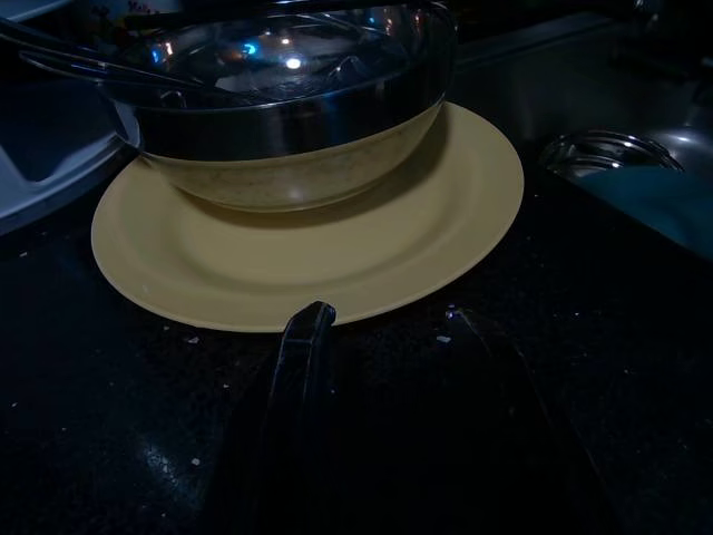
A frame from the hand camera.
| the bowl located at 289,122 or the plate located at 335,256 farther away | the plate |
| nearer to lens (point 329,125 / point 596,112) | point 329,125 |
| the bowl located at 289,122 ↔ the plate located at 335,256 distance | 63 millimeters |
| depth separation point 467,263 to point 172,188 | 71 millimeters |
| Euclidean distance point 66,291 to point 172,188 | 75 millimeters |
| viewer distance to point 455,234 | 199 millimeters |
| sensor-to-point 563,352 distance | 160 millimeters |
